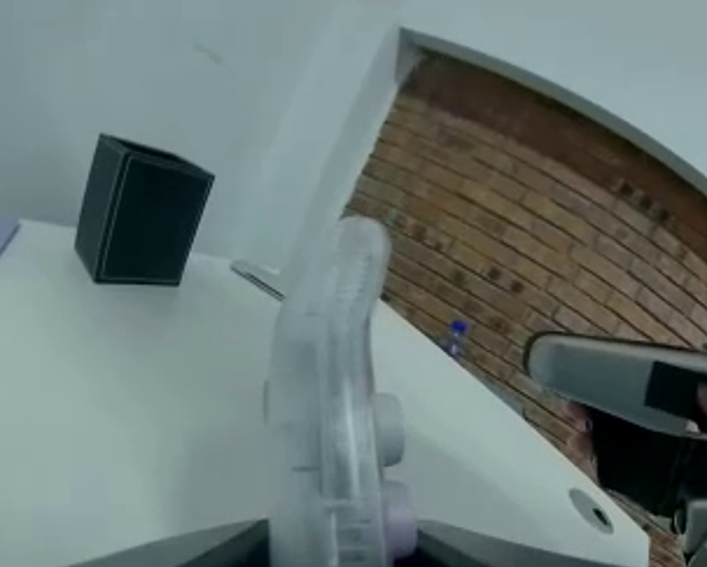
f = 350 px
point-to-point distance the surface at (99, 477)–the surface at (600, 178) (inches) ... 54
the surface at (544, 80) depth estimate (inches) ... 37
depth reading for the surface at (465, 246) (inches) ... 46
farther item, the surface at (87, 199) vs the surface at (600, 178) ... surface at (600, 178)
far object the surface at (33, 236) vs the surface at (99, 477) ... surface at (33, 236)
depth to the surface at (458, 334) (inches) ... 43
